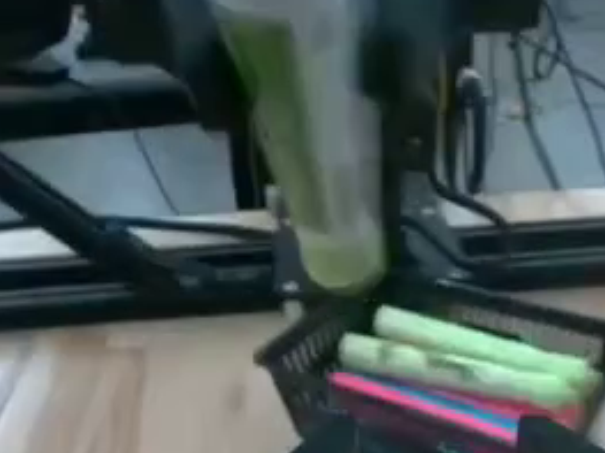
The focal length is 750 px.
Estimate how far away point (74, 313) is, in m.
0.483
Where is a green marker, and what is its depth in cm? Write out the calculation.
Position in the image: (401, 327)
Endpoints: (374, 317), (598, 380)
Size in pixels = √((598 - 374)² + (380 - 317)²) = 233 px
Real size ≈ 11.8 cm
Distance = focal length × real size / size in pixels = 750 × 11.8 / 233 = 38.0 cm
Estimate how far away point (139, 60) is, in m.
0.151
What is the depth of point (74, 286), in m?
0.499
